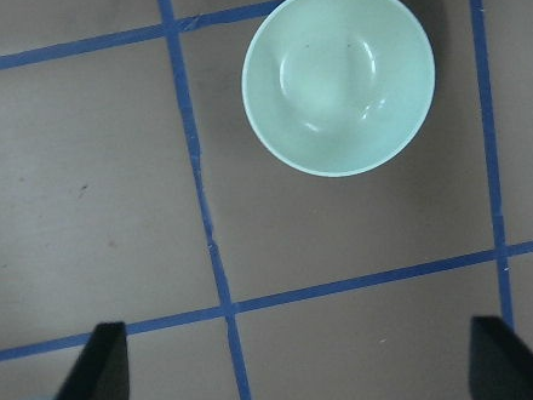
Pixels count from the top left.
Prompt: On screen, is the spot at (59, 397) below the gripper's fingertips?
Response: Yes.

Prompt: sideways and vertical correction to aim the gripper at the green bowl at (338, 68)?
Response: 5.4 cm right, then 7.3 cm up.

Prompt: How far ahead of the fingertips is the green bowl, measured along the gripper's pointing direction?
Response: 29.3 cm.

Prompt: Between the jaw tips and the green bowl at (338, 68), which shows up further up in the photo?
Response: The green bowl at (338, 68).

